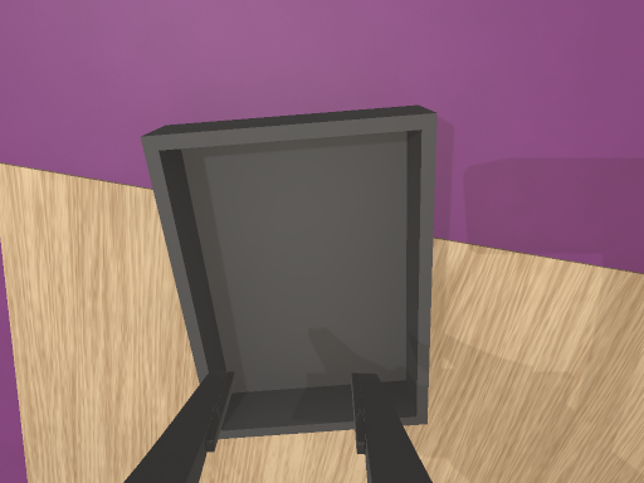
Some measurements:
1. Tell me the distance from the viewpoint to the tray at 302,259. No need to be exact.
20 centimetres.
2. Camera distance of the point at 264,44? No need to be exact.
16 centimetres.
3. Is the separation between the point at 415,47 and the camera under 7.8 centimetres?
No.
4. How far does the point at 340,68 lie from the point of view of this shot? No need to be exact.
17 centimetres.
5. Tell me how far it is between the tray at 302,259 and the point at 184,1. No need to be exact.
11 centimetres.
